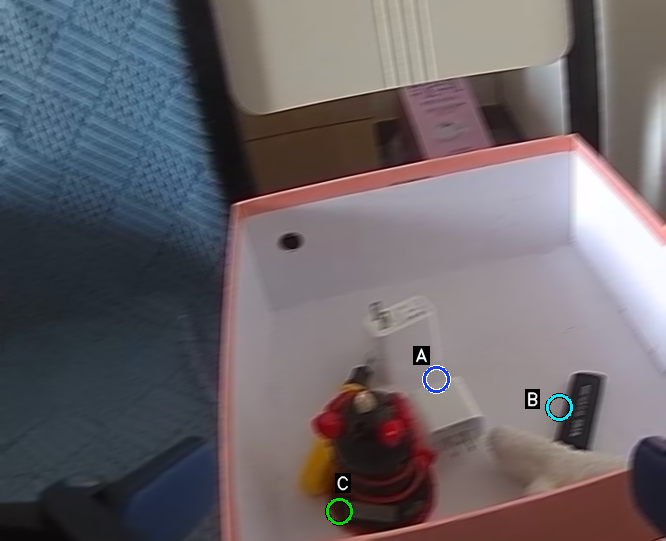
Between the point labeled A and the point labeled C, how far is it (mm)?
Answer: 141 mm.
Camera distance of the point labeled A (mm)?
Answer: 502 mm.
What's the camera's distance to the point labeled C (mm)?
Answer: 413 mm.
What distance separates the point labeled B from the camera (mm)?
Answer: 453 mm.
